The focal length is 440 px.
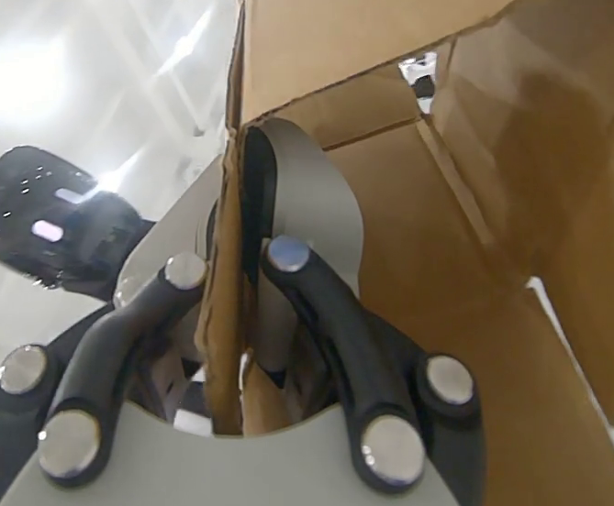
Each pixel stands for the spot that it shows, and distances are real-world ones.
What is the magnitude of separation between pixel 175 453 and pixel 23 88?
394.3cm

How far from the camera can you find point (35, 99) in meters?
3.166

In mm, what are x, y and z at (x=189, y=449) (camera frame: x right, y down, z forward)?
(-16, 28, 68)

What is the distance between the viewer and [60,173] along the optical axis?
0.523 metres

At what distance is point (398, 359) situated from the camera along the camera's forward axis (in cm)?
8.6

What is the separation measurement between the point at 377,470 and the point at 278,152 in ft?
0.226

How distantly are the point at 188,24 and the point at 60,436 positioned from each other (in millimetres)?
5159

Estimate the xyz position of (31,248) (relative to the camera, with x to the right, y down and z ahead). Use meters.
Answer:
(-0.327, 0.003, 0.501)

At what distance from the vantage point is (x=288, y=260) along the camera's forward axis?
0.092 metres

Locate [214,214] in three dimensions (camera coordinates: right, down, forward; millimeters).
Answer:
(-20, -9, 103)

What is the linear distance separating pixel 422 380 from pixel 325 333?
0.017m

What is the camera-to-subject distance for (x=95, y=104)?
3.664 meters

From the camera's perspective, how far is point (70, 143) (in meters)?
3.566

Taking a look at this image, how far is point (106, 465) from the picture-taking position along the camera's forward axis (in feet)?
0.215

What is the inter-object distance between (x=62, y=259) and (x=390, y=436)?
1.760ft

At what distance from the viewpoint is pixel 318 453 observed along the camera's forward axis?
7.1cm

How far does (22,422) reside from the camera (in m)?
0.069
